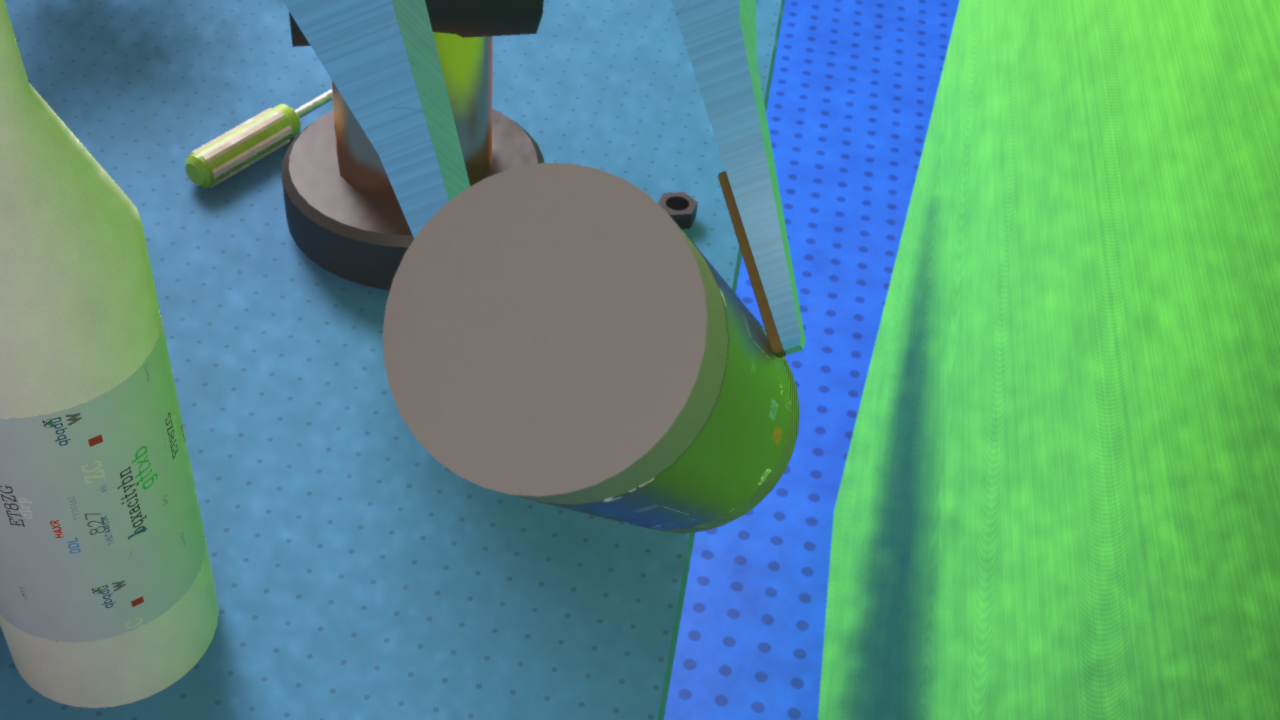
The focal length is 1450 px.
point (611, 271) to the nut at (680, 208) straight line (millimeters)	587
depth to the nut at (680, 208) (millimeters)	775
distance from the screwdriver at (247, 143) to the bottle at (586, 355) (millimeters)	620
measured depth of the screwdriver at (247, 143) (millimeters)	766
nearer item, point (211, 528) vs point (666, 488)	point (666, 488)
